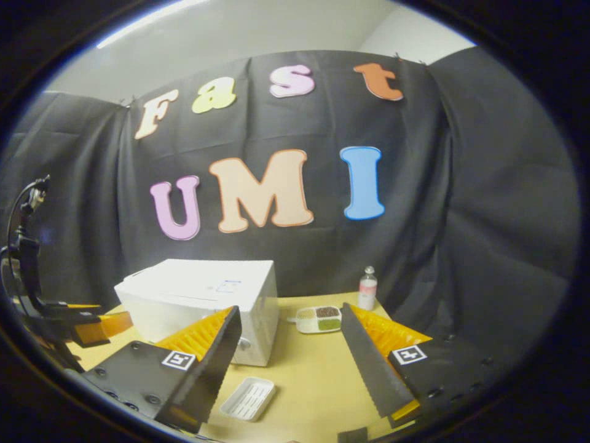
the surface at (286, 354) camera range (m): 0.418
camera distance the surface at (305, 166) minus the surface at (221, 263) (m): 0.097
the surface at (157, 135) vs the surface at (273, 374) depth delta (m): 0.334
